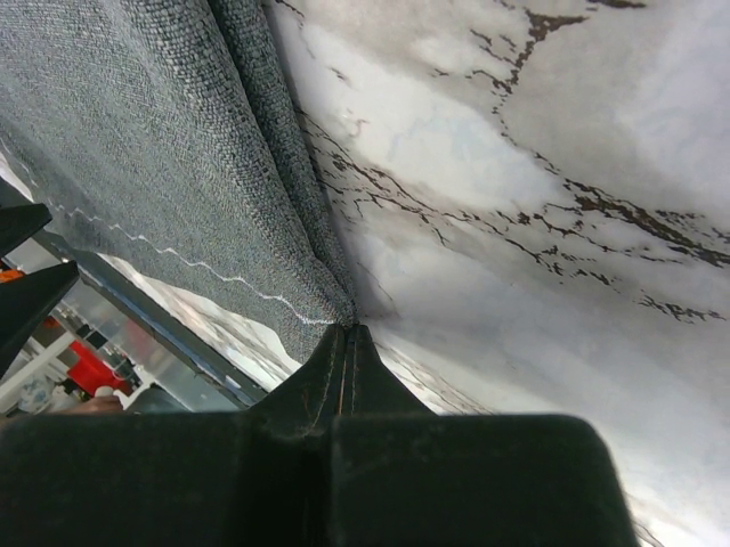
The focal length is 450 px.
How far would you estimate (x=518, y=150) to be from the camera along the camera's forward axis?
0.254 feet

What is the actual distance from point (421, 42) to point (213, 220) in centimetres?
10.6

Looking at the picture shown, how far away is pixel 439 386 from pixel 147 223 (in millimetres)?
148

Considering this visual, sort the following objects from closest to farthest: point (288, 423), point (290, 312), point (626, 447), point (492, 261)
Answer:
point (288, 423), point (492, 261), point (626, 447), point (290, 312)

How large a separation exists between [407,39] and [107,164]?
6.27 inches

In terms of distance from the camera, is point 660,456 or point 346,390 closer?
point 346,390

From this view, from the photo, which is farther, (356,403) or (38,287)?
(38,287)

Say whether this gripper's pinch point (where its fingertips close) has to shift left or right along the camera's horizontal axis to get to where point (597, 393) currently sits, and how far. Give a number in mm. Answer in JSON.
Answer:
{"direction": "right", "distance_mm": 64}

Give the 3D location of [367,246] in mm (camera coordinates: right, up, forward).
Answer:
(0, 8, 125)

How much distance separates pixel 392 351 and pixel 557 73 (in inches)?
4.52

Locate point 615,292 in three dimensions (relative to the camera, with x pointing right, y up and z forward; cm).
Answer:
(4.8, -0.3, 8.7)

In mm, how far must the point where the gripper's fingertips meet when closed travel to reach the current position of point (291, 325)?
36

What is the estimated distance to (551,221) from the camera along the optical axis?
0.275ft

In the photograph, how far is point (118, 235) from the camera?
9.46 inches

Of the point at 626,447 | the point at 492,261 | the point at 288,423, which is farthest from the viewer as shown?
the point at 626,447

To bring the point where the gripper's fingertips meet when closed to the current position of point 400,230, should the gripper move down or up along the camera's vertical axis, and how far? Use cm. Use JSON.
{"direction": "up", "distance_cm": 3.1}

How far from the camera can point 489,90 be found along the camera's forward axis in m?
0.07

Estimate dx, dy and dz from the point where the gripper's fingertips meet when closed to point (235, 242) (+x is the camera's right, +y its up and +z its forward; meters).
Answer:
(-0.040, 0.031, 0.007)

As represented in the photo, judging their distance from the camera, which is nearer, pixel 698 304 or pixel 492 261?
pixel 698 304

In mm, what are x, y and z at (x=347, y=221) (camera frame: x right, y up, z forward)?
(-6, 15, 122)

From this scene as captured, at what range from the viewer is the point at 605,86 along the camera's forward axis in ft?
0.20

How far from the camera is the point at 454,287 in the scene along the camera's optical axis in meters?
0.12

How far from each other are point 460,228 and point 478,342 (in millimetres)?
42

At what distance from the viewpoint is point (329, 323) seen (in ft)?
0.50

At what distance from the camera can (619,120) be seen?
64 millimetres

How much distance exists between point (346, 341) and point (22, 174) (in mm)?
269

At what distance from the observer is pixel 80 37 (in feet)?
0.42
